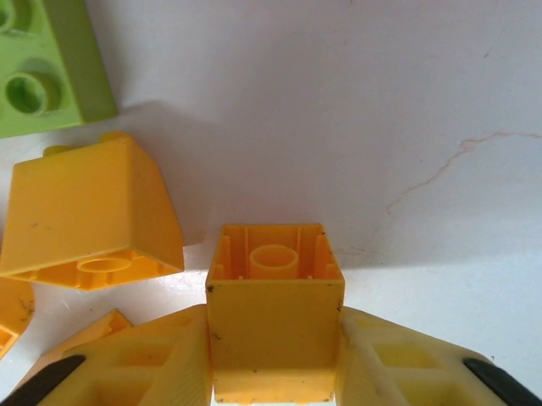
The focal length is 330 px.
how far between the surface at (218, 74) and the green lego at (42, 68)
About 4.0 cm.

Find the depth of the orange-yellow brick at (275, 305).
About 8.1 cm.

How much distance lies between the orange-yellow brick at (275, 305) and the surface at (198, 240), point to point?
About 3.6 cm.

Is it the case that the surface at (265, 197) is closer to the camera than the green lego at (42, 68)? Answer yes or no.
No.

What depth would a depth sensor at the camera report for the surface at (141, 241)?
About 7.6 cm.

